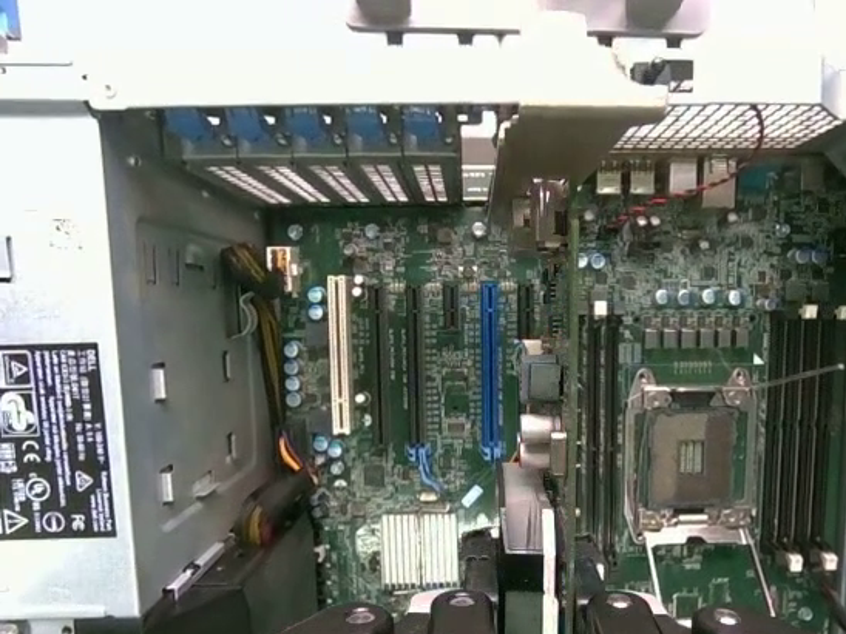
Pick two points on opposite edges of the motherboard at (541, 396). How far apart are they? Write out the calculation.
Physical size ≈ 31.6 cm
Opposite edges: (284, 396), (840, 396)
Apparent size = 840 − 284 = 556 px
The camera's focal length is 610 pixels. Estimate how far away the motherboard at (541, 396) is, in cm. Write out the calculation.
Depth = focal length × physical size / apparent size = 610 × 31.6 / 556 = 34.7 cm
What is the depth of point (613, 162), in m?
0.316
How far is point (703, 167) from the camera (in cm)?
30.8
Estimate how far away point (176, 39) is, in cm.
33.6
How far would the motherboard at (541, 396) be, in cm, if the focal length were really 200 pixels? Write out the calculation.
Depth = focal length × physical size / apparent size = 200 × 31.6 / 556 = 11.4 cm
